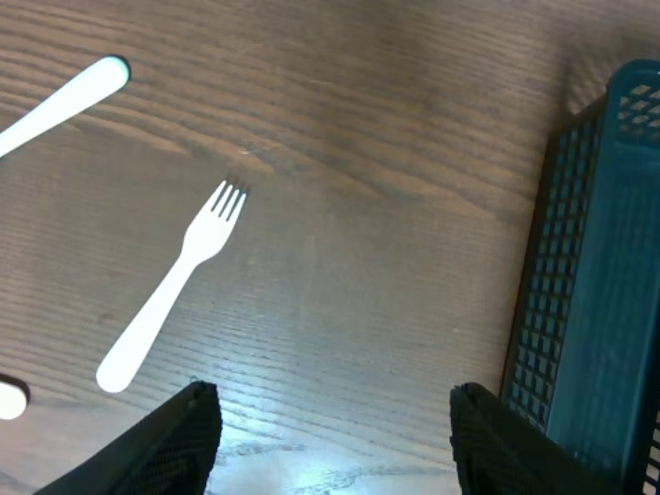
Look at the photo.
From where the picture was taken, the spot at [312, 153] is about 12.3 in away.
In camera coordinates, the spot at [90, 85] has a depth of 11.8 in.
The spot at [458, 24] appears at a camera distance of 12.7 in.
